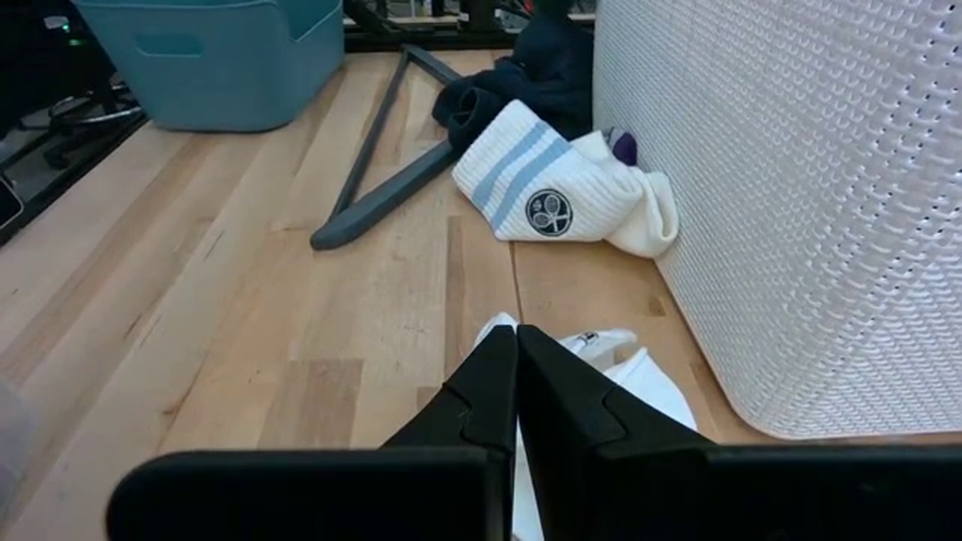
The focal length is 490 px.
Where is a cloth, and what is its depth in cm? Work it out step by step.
Position in the image: (552, 190)
Opposite edges: (550, 239), (592, 133)
Size in the image = √((592 − 550)² + (239 − 133)²) = 114 px
Real size ≈ 8.2 cm
Depth = focal length × real size ÷ size in the image = 490 × 8.2 ÷ 114 = 35.2 cm
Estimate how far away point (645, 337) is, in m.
0.28
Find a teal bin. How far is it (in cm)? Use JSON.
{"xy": [226, 65], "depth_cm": 43.5}
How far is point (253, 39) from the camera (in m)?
0.43
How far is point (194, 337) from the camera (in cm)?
28.5
